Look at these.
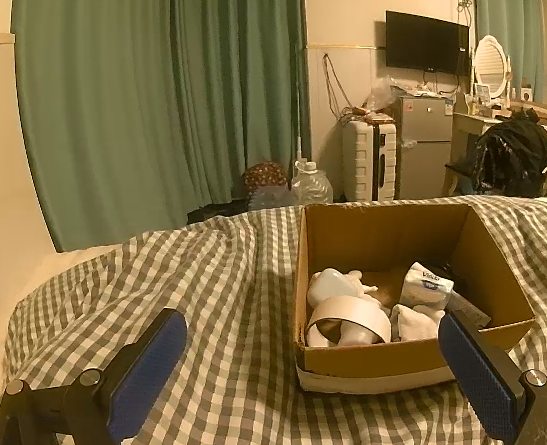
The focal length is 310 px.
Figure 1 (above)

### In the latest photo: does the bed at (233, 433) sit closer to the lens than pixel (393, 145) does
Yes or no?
Yes.

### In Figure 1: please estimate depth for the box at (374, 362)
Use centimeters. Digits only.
22.0

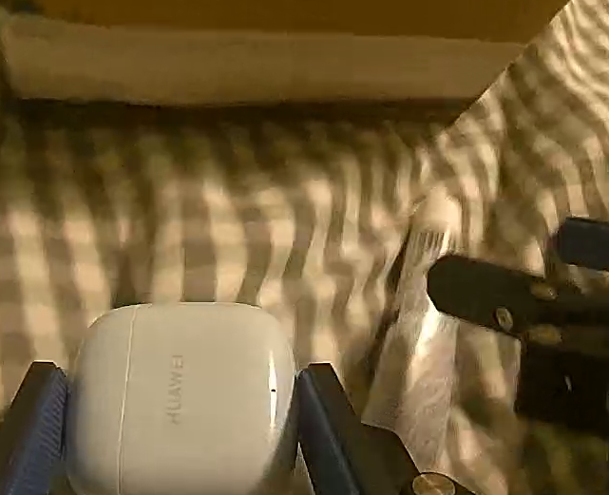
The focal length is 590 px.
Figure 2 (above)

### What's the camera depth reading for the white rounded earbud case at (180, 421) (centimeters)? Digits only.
10.5

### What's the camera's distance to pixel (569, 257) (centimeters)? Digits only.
22.5

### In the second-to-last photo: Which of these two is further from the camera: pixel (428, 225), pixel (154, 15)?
pixel (154, 15)

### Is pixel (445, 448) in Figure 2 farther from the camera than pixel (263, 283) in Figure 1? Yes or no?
No.

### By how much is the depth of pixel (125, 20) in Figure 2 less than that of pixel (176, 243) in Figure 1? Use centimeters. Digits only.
22.0

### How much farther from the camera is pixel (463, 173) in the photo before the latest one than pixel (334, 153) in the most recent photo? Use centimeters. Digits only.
114.4

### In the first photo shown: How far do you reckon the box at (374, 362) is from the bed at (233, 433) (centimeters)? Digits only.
12.8

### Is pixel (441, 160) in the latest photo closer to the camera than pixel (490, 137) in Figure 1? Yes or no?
Yes.

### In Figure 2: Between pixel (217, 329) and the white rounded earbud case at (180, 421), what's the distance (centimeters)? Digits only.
2.1

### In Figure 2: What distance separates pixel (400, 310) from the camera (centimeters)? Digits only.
21.3

